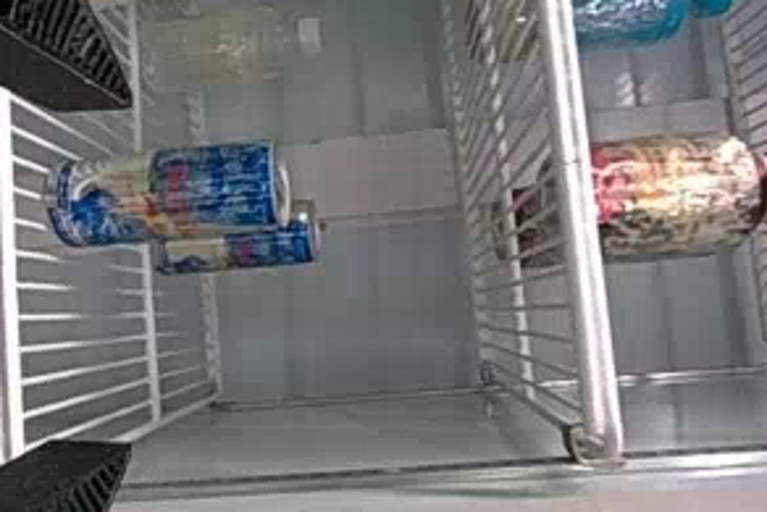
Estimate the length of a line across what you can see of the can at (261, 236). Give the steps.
Actual size ≈ 12.8 cm
Edges: (159, 248), (318, 230)
Size in pixels = sqrt((318 - 159)^2 + (248 - 230)^2) = 160 px
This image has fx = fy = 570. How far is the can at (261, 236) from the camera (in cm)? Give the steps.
Depth = focal length * actual size / size in pixels = 570 * 12.8 / 160 = 45.6 cm
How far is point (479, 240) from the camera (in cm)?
57.1
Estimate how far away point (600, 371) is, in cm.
24.7
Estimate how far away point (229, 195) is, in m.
0.32
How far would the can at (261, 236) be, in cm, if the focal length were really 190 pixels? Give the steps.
Depth = focal length * actual size / size in pixels = 190 * 12.8 / 160 = 15.2 cm
